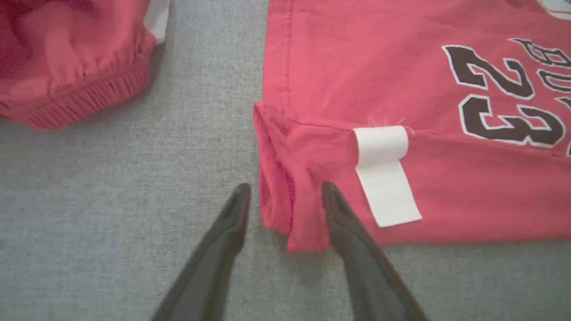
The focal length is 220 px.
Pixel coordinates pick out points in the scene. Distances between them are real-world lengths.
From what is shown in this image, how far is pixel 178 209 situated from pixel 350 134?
10.2 cm

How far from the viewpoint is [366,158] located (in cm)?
11.9

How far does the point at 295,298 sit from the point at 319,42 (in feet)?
0.55

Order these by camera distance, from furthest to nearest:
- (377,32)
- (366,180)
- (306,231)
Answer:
(377,32) → (366,180) → (306,231)

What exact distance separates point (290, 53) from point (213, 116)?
69 millimetres

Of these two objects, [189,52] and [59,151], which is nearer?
[59,151]

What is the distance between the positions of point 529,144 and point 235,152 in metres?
0.20

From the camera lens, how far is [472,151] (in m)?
0.13

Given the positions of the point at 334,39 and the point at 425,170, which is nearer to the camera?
the point at 425,170

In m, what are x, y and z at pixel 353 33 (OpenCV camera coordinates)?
(0.052, -0.105, 0.164)

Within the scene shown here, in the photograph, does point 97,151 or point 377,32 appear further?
point 377,32

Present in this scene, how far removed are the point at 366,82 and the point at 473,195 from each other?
0.313 ft

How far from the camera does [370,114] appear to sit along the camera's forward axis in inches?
5.37

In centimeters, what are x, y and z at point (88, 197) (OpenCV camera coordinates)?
(-10.3, 1.5, 11.0)

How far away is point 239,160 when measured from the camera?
0.406 feet

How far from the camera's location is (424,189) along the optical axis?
12.3cm

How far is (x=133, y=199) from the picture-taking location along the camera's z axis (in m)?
0.11

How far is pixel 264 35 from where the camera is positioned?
158 mm

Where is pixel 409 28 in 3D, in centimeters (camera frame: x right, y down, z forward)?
(9.9, -11.3, 16.9)

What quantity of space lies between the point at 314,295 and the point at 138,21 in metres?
0.18

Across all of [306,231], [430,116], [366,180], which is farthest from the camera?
[430,116]

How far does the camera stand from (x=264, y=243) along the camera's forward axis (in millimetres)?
114

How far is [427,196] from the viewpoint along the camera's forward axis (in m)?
0.12
